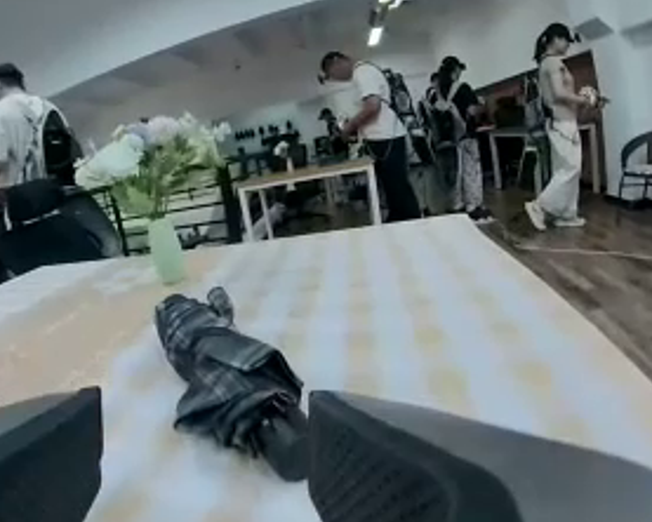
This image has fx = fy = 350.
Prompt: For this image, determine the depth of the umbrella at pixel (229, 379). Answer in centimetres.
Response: 24.5

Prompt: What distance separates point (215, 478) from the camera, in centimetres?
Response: 23.1

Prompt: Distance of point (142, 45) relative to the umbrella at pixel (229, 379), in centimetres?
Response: 370.8

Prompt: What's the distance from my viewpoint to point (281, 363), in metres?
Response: 0.255

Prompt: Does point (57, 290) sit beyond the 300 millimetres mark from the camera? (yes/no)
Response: yes

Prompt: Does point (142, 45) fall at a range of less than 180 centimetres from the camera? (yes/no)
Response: no

